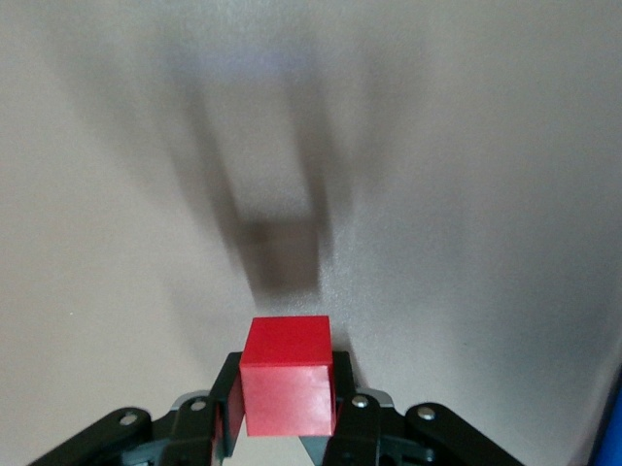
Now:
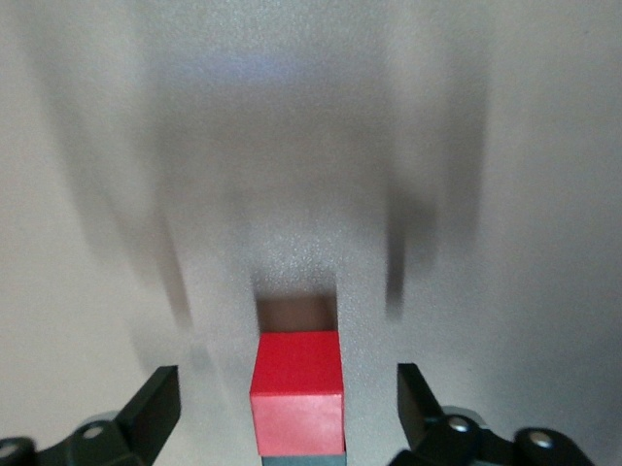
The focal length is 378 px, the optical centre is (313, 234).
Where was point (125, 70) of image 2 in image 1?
[178, 138]
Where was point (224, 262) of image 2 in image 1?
[262, 277]
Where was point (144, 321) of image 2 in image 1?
[199, 327]
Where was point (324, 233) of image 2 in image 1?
[341, 248]
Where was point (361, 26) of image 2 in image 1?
[361, 91]
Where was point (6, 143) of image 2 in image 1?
[86, 200]
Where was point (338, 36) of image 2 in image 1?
[344, 100]
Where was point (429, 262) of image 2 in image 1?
[426, 263]
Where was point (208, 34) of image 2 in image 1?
[242, 106]
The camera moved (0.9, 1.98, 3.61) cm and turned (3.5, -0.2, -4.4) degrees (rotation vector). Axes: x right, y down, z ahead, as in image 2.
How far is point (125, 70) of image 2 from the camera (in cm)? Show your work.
Same point in image 1: (178, 138)
Lens distortion: small
Without the rotation = (178, 138) rotated by (-3.5, 0.2, 4.4) degrees = (188, 153)
Disparity in y = 153 - 70 = 83 px
Pixels from centre = 153 - 234 = -81 px
Depth = (focal length · move down - pixels from centre · move ahead) / disparity = (378 · 1.98 - (-81) · 3.61) / 83 = (748.44 - (-292.41)) / 83 = 1040.85 / 83 = 12.5 cm
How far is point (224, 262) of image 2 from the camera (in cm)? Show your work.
Same point in image 1: (262, 277)
Lens distortion: small
Without the rotation = (262, 277) rotated by (-3.5, 0.2, 4.4) degrees = (259, 296)
Disparity in x = 259 - 224 = 35 px
Pixels from centre = 259 - 313 = -54 px
Depth = (focal length · move right - pixels from centre · move ahead) / disparity = (378 · 0.9 - (-54) · 3.61) / 35 = (340.2 - (-194.94)) / 35 = 535.14 / 35 = 15.3 cm
